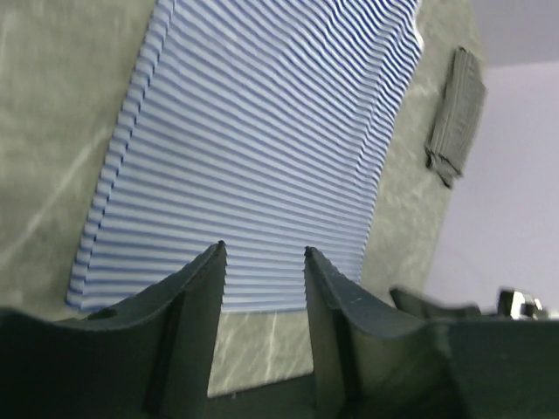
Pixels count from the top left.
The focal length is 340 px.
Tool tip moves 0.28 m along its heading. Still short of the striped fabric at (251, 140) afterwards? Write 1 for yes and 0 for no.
0

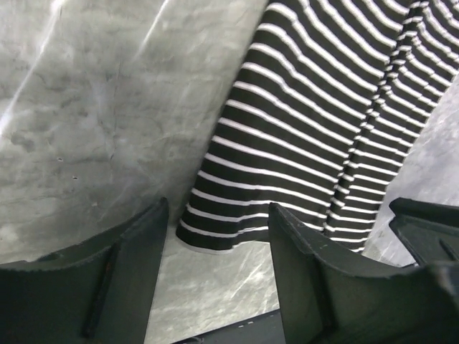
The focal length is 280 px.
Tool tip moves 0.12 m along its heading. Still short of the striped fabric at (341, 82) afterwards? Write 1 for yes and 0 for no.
0

